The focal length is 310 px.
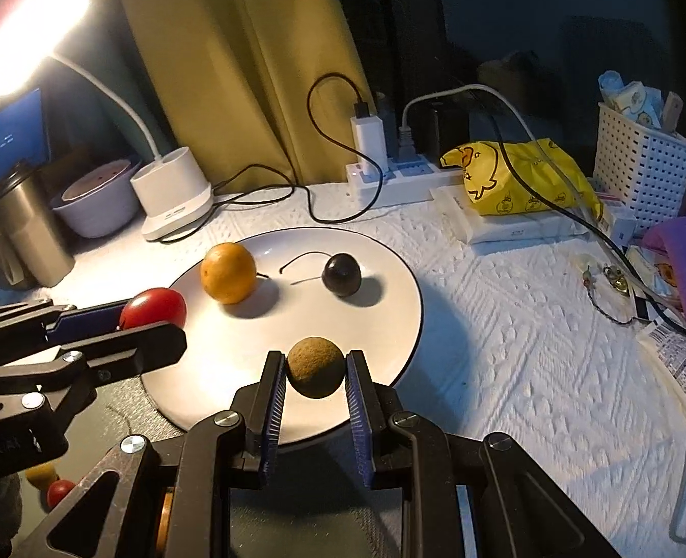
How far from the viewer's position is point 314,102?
0.995ft

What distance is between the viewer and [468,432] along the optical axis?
13.8 cm

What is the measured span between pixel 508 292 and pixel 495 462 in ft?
0.55

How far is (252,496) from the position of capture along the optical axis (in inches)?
4.82

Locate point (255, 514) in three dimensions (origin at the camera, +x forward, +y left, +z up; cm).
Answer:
(11.5, 3.9, -11.3)

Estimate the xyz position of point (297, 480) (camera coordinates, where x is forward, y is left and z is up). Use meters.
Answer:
(0.129, 0.020, -0.098)

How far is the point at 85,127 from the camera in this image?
351 mm

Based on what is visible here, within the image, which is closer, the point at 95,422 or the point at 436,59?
the point at 95,422

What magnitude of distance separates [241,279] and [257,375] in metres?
0.07

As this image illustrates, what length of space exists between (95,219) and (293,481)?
0.40 m

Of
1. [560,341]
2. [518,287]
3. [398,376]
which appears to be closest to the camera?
[398,376]

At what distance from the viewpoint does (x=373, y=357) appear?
0.565ft

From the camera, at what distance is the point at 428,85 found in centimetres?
32.2

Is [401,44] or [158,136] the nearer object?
[401,44]

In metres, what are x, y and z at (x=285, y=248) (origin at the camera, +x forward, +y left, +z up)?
(0.246, 0.045, 0.024)

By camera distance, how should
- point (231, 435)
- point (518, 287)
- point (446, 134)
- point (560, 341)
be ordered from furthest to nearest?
1. point (446, 134)
2. point (518, 287)
3. point (560, 341)
4. point (231, 435)

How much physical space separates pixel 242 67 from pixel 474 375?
353mm

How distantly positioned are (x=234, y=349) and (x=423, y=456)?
6.08 inches

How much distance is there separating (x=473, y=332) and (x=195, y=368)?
0.18 meters

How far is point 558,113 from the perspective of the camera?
0.38 m

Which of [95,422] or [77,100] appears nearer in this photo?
[95,422]

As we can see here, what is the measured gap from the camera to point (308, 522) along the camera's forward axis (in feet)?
0.37

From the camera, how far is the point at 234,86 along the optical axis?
283 millimetres
